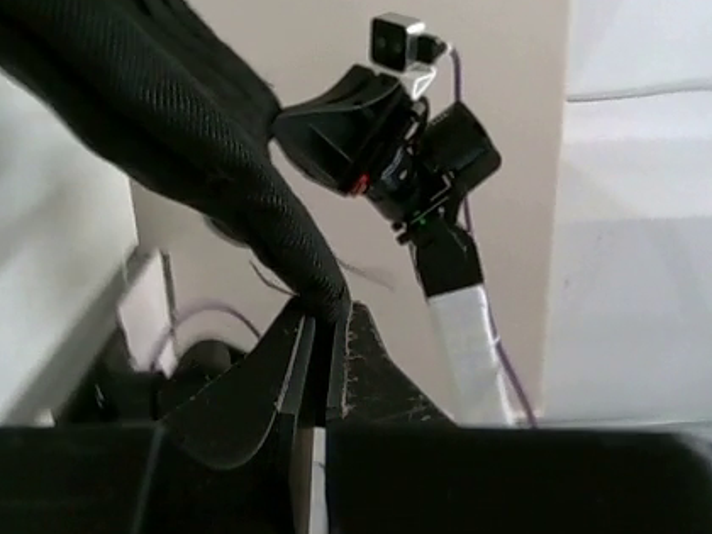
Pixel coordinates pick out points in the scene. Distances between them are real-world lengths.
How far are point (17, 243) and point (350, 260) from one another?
50.7 centimetres

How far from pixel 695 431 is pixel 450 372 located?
66.6 centimetres

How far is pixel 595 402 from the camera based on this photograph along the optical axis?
1.11 m

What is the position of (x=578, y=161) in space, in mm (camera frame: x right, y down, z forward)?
(432, -204, 1281)

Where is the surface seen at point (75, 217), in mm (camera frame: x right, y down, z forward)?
(-270, -47, 635)

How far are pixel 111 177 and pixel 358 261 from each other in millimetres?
363

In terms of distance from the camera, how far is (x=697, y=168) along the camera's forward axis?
1.21 m

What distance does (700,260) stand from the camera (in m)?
1.03

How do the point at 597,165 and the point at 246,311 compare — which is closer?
the point at 246,311

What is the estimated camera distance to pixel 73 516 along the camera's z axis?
32 millimetres

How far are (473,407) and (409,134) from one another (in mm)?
283

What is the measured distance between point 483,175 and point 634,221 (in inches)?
19.58

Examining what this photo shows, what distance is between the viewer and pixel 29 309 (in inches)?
20.96

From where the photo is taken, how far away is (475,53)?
0.85 metres

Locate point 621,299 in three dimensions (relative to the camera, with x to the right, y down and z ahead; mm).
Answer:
(416, 50, 1045)

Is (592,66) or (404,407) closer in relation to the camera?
(404,407)

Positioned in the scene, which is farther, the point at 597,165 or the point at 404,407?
the point at 597,165

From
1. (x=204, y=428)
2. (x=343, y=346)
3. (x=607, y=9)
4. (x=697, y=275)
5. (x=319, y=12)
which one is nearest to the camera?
(x=204, y=428)

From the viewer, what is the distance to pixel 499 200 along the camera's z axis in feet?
3.01

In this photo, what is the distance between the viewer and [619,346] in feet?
3.52

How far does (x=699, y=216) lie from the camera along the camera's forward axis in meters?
1.00

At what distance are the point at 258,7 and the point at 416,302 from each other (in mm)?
460

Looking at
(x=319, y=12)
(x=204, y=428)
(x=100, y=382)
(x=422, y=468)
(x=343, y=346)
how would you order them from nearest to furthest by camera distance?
(x=422, y=468), (x=204, y=428), (x=343, y=346), (x=100, y=382), (x=319, y=12)
